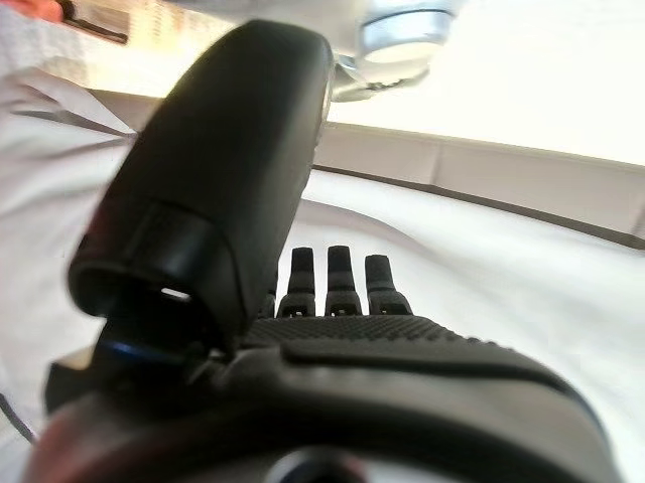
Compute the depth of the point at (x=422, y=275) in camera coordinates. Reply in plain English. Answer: The distance between the lens and the point at (x=422, y=275) is 338 mm.
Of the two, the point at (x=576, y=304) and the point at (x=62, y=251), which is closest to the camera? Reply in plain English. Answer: In this photo, of the point at (x=576, y=304) and the point at (x=62, y=251), the one closer to the camera is the point at (x=576, y=304).
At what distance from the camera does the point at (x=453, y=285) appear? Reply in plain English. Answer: Measured from the camera, the point at (x=453, y=285) is 330 mm away.
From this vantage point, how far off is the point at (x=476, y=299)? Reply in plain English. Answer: From where the picture was taken, the point at (x=476, y=299) is about 321 mm away.
